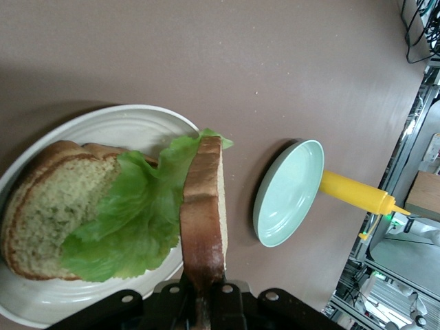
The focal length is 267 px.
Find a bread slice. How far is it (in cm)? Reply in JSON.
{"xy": [52, 206], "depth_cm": 18.3}
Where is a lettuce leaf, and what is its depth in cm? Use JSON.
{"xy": [130, 220], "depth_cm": 20.3}
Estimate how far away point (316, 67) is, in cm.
42.5
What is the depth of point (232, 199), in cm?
38.1
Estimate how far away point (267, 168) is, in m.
0.42
